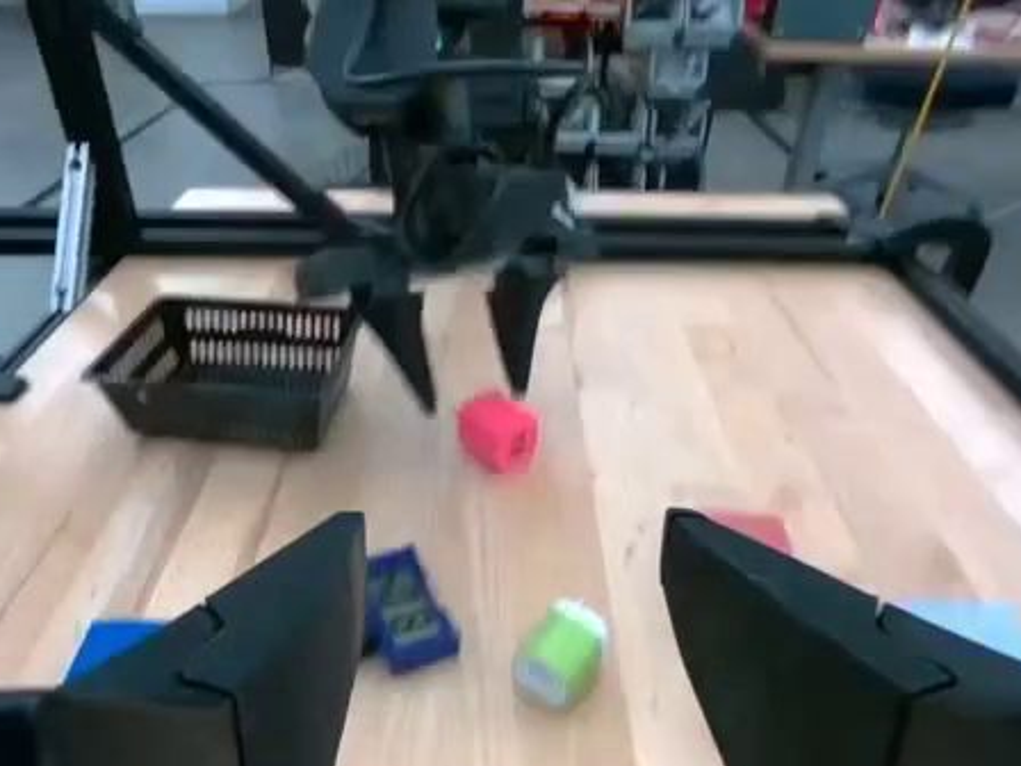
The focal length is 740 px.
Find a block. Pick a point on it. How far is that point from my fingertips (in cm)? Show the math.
Where the fingertips would meet: at (513, 540), depth ≈ 10.9 cm
Block: at (497, 429), depth ≈ 43.8 cm
Forward = object depth − fingertip depth = 43.8 − 10.9 = 32.9 cm
Right of the fingertips ≈ 2.3 cm
Down from the fingertips ≈ -1.0 cm
Straight-line distance = √(forward² + right² + down²) = √(32.9² + 2.3² + (-1.0)²) = 33.0 cm
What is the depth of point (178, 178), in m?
2.841
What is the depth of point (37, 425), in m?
0.494
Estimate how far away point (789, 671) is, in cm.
7.3
